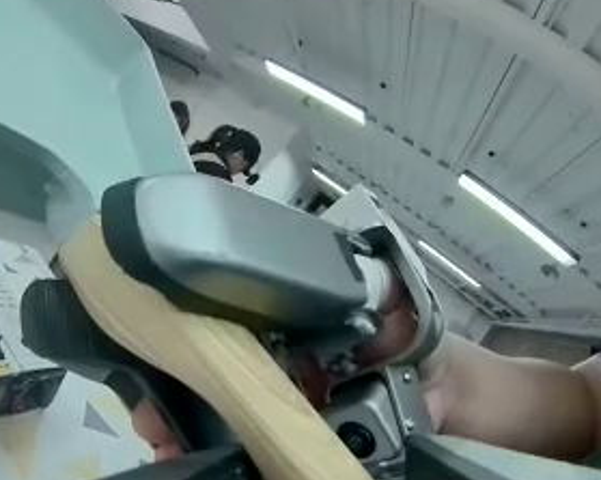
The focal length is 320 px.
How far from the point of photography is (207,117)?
485.8cm

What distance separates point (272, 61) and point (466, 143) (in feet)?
6.518

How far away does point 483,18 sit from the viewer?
4.661ft

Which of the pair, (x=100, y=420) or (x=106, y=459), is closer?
(x=106, y=459)

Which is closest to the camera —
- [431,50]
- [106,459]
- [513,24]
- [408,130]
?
[106,459]

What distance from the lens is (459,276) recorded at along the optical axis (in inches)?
190.98

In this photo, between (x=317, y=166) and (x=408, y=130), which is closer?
(x=408, y=130)

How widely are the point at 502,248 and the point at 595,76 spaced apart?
2.991 meters

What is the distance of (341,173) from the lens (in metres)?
5.227

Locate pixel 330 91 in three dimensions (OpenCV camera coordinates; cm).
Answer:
(25.3, -134.5, 283.9)

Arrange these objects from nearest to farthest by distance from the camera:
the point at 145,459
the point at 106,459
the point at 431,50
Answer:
the point at 106,459
the point at 145,459
the point at 431,50

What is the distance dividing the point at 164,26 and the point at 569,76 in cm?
502.7

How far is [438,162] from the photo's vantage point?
10.978 ft

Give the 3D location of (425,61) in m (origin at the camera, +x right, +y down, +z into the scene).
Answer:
(0.912, -1.382, 2.244)

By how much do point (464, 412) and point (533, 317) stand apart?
17.991 ft

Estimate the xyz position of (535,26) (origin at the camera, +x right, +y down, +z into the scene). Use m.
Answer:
(1.172, -1.156, 1.314)

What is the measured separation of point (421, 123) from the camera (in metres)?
2.997

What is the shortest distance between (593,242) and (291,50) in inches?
141.99

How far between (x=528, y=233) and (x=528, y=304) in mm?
2830

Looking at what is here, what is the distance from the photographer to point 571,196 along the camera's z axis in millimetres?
2133

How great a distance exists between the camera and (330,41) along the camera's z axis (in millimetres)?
2866

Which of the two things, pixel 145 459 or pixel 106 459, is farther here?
pixel 145 459

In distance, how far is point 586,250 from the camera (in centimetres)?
241.9
